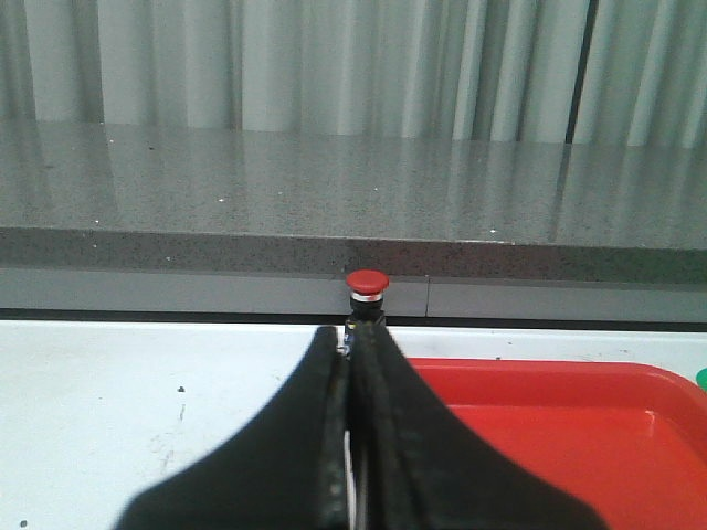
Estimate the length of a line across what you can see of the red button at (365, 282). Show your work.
Actual size ≈ 3.7 cm
Edge pixels: (347, 282), (389, 282)
Size in pixels = 389 - 347 = 42 px
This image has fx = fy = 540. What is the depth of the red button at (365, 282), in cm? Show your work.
Depth = focal length × actual size / size in pixels = 540 × 3.7 / 42 = 47.6 cm
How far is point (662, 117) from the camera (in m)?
1.166
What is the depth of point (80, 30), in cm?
106.0
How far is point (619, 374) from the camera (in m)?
0.438
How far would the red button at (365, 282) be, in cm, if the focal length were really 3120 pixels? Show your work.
Depth = focal length × actual size / size in pixels = 3120 × 3.7 / 42 = 274.9 cm
